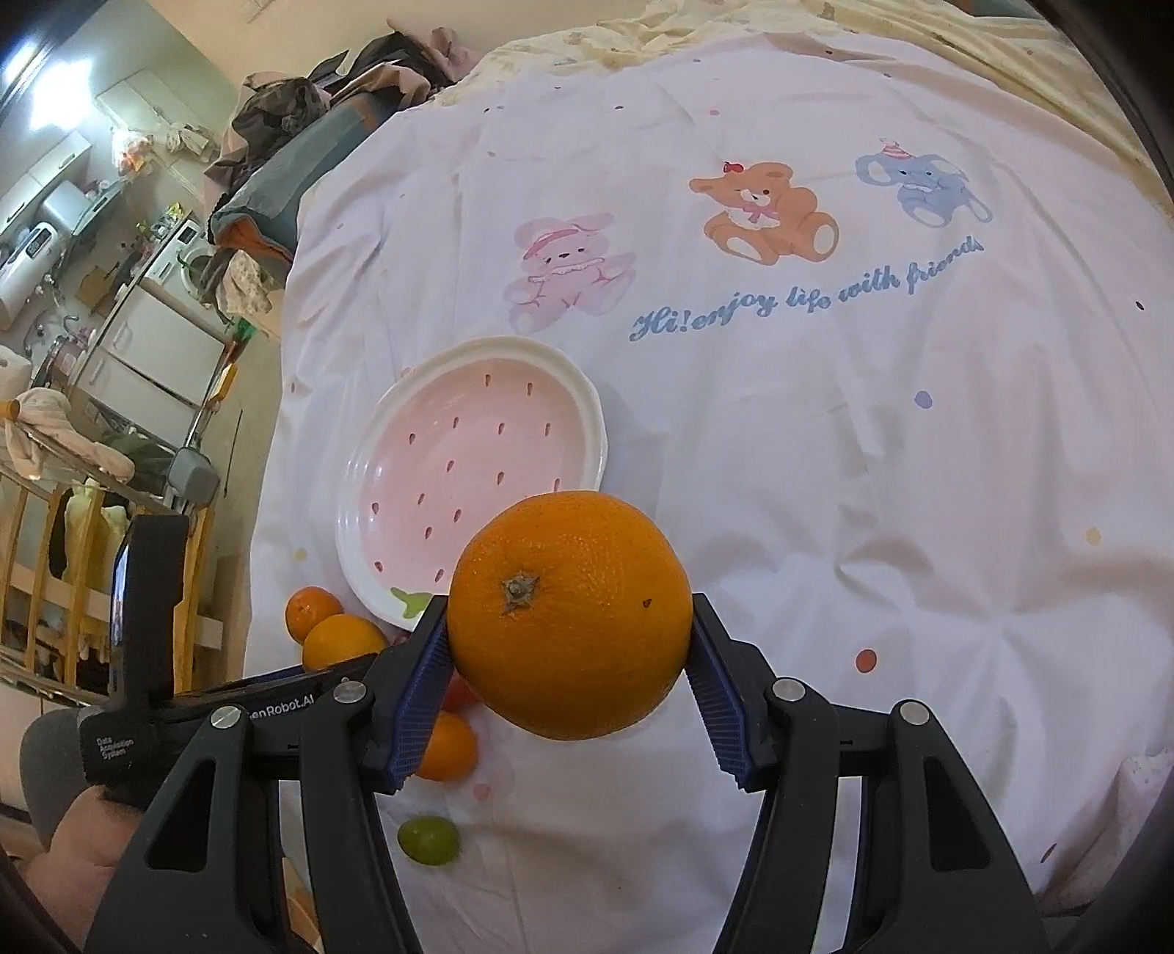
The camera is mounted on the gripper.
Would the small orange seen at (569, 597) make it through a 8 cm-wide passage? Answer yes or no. Yes
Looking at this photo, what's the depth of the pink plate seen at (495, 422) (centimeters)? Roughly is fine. 31 cm
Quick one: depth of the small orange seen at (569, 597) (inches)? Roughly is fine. 4 in
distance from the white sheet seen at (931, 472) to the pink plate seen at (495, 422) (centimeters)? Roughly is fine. 27 cm
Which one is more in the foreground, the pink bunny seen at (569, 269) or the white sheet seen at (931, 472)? The white sheet
